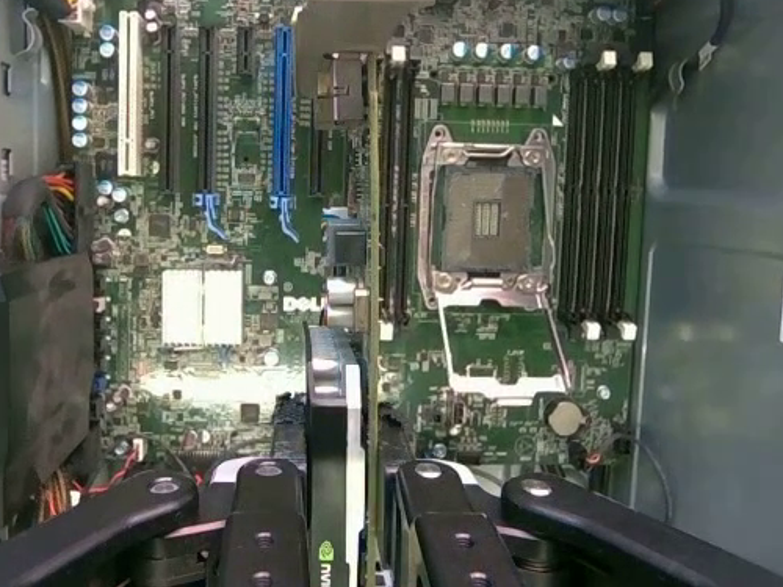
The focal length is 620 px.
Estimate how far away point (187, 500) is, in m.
0.095
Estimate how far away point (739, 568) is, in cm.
7.8
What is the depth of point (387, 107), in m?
0.338
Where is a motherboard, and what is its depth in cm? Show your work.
Position in the image: (512, 94)
Endpoints: (98, 187), (641, 193)
Size in pixels = √((641 - 98)² + (193 - 187)²) = 543 px
Actual size ≈ 30.2 cm
Distance = focal length × actual size / size in pixels = 620 × 30.2 / 543 = 34.5 cm
